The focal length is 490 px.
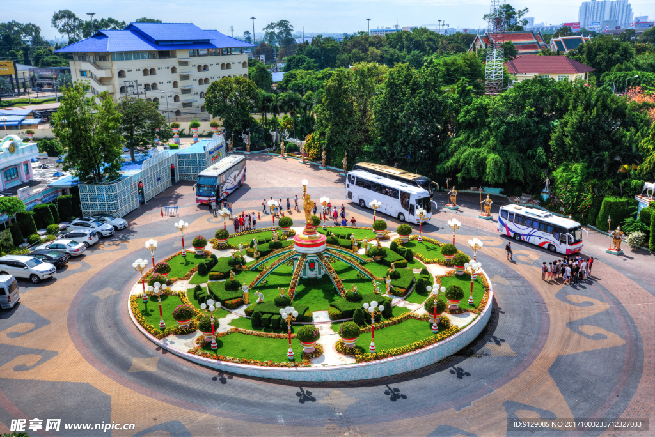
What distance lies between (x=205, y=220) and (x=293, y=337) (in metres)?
22.9

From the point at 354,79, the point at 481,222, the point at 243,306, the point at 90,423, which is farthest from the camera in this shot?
the point at 354,79

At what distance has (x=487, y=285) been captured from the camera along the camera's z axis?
106 ft

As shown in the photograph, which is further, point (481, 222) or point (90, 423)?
point (481, 222)

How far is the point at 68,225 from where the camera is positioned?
4219 cm

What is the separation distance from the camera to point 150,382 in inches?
933

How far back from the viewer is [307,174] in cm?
6178

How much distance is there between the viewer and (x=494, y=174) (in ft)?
159

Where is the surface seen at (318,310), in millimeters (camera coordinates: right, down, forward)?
(-553, 5513, 29500)

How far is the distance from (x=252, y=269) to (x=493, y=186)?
3011 cm

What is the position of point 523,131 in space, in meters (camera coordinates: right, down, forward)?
(19.94, -8.88, 50.31)

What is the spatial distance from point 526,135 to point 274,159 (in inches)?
1343

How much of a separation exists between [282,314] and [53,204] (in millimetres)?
29408

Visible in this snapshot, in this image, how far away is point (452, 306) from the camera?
29.0 m

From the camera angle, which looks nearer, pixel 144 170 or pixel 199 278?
pixel 199 278

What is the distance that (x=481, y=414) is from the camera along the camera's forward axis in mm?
21531

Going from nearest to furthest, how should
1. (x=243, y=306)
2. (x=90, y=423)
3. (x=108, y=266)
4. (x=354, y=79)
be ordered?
(x=90, y=423) < (x=243, y=306) < (x=108, y=266) < (x=354, y=79)

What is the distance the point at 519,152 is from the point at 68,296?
1671 inches

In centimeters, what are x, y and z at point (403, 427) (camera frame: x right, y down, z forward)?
(320, 881, 2086)

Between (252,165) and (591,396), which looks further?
(252,165)

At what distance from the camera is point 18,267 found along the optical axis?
34.2 metres

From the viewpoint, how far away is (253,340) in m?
26.5

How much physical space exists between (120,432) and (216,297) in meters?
10.9
